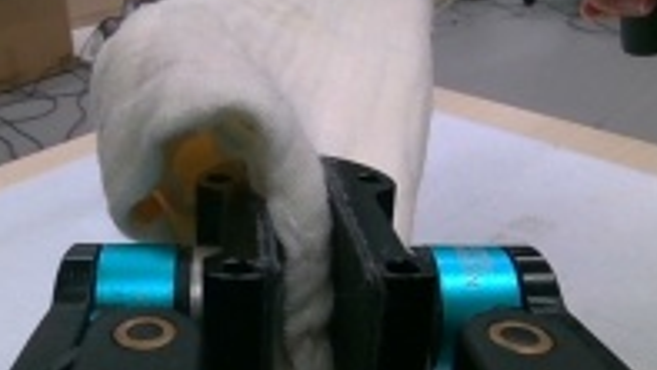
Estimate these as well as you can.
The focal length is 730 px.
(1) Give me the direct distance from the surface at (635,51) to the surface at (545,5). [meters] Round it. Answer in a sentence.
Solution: A string stretched from the surface at (635,51) to the surface at (545,5) would measure 3.61 m.
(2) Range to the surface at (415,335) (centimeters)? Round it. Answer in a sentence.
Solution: The surface at (415,335) is at a depth of 8 cm.
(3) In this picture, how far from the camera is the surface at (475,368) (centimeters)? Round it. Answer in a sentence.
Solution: The camera is separated from the surface at (475,368) by 7 cm.
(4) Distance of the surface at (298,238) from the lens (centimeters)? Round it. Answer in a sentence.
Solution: The surface at (298,238) appears at a camera distance of 10 cm.
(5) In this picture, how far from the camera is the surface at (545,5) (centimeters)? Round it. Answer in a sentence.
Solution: The distance from the camera to the surface at (545,5) is 376 cm.
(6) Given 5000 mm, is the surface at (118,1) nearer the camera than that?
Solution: Yes
